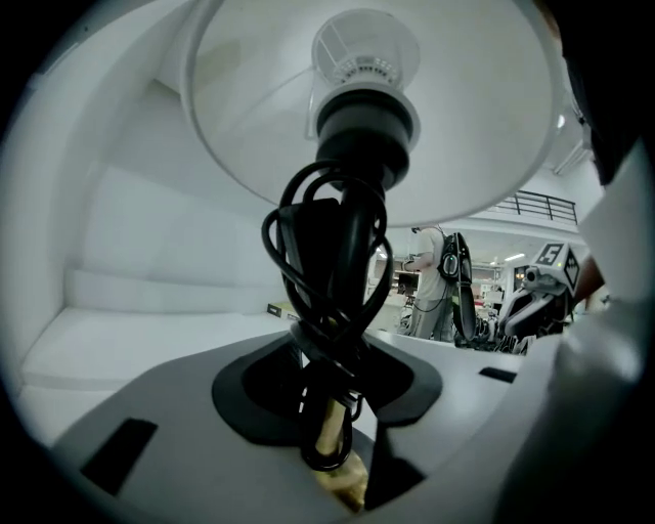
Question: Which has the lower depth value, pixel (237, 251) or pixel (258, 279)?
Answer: Pixel (237, 251).

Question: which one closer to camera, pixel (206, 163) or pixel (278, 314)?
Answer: Pixel (206, 163).

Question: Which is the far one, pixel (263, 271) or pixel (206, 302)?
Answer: Pixel (263, 271).

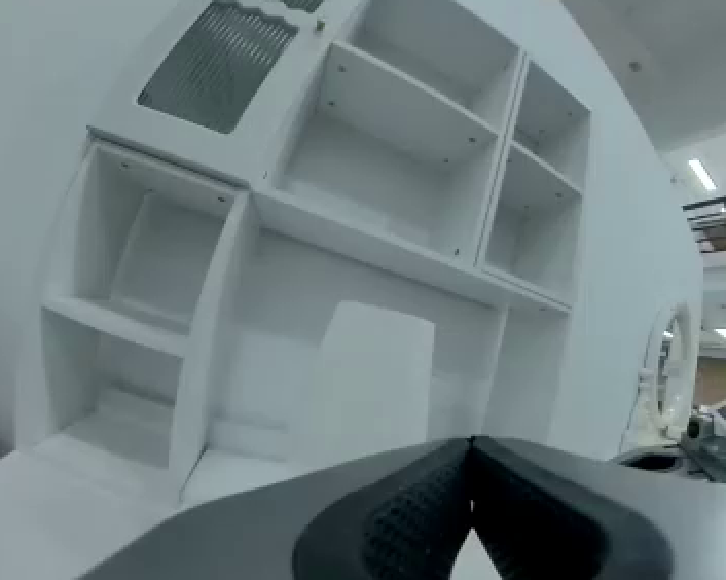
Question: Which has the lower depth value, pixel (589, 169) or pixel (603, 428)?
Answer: Pixel (589, 169).

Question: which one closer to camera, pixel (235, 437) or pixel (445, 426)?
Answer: Pixel (235, 437).

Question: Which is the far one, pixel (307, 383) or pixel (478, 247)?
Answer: Pixel (307, 383).

